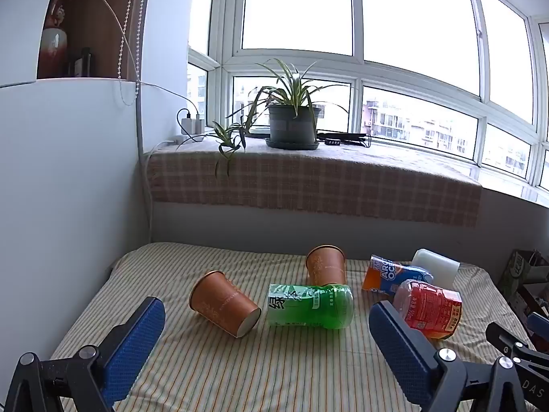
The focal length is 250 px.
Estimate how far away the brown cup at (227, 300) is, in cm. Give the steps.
Real size ~ 5.9 cm
Edges: (212, 323), (237, 287)
Size in pixels = sqrt((237 - 212)**2 + (323 - 287)**2) = 44 px
Distance = focal length * real size / size in pixels = 250 * 5.9 / 44 = 33.5 cm
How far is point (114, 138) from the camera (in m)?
0.46
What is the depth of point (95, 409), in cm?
4.1
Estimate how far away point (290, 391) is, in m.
0.25
